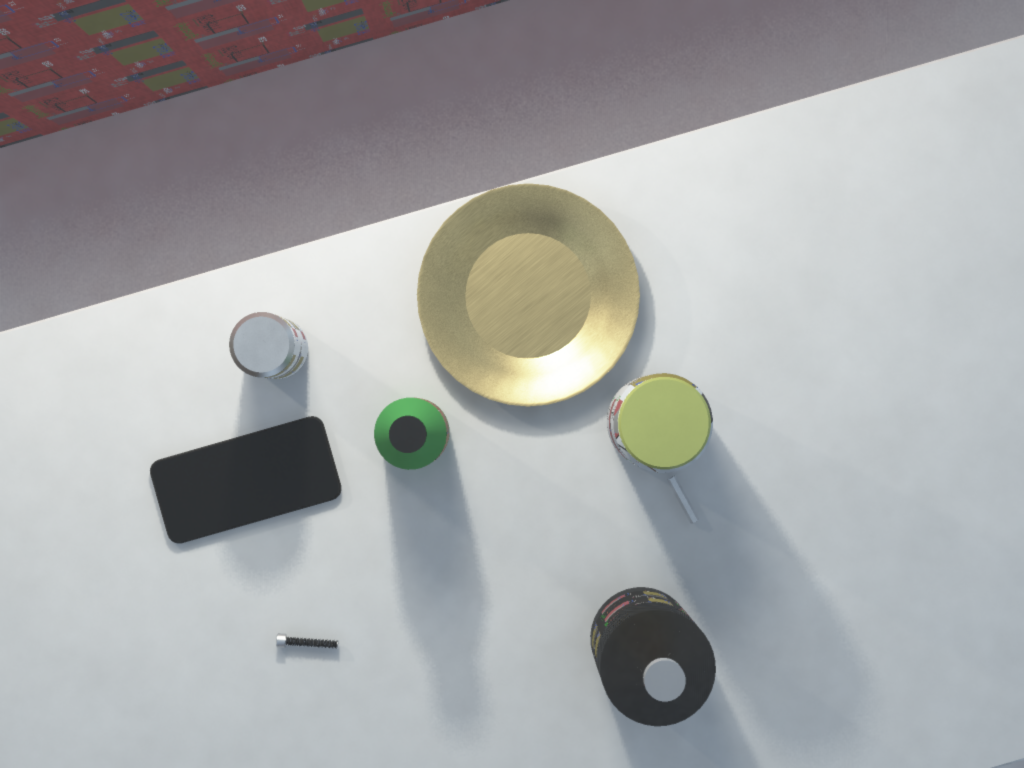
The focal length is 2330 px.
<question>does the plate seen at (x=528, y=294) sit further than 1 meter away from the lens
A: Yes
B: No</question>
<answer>A</answer>
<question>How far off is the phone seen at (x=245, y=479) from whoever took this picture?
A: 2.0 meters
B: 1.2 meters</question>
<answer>A</answer>
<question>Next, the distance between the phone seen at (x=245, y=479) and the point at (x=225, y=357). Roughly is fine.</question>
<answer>0.1 meters</answer>
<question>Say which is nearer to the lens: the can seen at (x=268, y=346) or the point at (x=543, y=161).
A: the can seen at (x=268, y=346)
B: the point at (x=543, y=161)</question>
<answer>A</answer>
